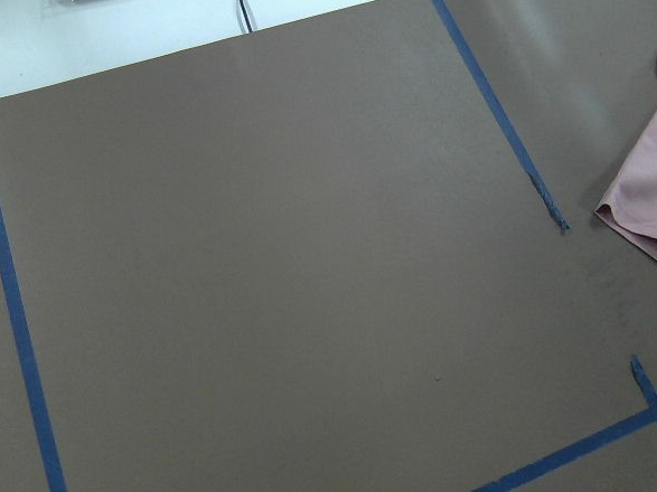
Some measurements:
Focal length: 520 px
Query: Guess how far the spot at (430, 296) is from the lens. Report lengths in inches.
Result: 15.3 in
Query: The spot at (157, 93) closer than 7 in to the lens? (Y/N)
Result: N
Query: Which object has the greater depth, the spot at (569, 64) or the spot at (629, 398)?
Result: The spot at (569, 64)
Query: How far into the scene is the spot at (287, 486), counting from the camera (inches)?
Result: 13.3 in
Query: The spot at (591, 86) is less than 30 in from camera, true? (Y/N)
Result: Y
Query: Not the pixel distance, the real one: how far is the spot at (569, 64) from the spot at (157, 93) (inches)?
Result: 14.1 in
